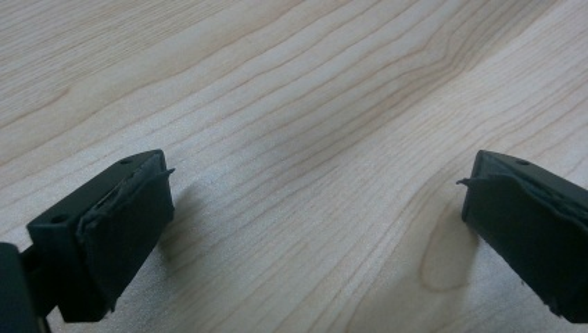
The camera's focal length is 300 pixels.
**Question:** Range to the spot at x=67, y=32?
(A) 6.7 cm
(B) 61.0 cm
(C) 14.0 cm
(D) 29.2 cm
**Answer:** (C)

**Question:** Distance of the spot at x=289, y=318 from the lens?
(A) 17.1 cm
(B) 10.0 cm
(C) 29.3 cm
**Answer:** (B)

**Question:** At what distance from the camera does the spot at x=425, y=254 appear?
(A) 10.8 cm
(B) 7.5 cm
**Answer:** (A)

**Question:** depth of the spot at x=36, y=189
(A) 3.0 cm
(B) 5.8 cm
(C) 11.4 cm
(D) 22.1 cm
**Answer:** (C)

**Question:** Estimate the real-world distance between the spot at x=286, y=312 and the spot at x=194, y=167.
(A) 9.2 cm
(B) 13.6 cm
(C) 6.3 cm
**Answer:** (C)

